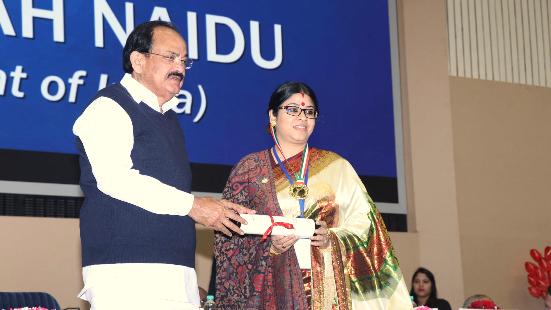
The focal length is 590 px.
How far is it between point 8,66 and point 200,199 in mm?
3188

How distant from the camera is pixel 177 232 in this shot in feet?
5.81

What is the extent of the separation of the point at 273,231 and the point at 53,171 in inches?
111

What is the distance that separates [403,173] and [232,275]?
151 inches

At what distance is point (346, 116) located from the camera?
564cm

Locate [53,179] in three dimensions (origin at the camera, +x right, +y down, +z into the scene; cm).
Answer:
(-166, 19, 438)

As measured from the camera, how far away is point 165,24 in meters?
2.03

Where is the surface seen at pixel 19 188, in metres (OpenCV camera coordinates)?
(-1.87, 0.24, 4.26)

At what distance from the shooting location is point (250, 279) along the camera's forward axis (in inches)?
93.0

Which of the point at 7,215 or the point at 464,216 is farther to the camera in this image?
the point at 464,216

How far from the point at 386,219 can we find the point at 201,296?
90.3 inches

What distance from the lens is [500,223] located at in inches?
244

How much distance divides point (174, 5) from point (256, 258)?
3233mm

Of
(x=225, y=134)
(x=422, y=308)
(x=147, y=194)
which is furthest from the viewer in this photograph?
(x=225, y=134)

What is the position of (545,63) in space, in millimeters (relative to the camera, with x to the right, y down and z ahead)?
(3116, -1055, 6754)

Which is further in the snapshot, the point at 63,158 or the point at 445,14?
the point at 445,14

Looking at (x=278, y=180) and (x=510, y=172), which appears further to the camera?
(x=510, y=172)

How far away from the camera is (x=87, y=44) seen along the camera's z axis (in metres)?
4.65

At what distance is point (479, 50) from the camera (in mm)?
6441

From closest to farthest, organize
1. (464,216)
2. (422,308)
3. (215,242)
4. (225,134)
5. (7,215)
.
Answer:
(215,242)
(422,308)
(7,215)
(225,134)
(464,216)

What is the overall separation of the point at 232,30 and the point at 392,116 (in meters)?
1.86

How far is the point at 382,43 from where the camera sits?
235 inches

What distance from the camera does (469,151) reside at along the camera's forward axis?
6.20 m
